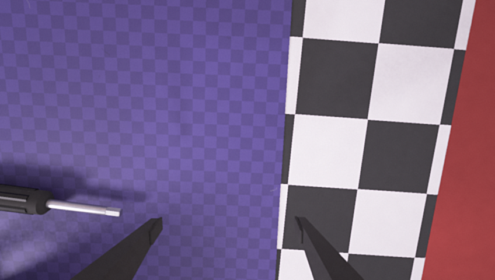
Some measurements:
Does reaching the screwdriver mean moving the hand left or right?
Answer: Left.
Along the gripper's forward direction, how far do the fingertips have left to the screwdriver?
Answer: 4.7 centimeters.
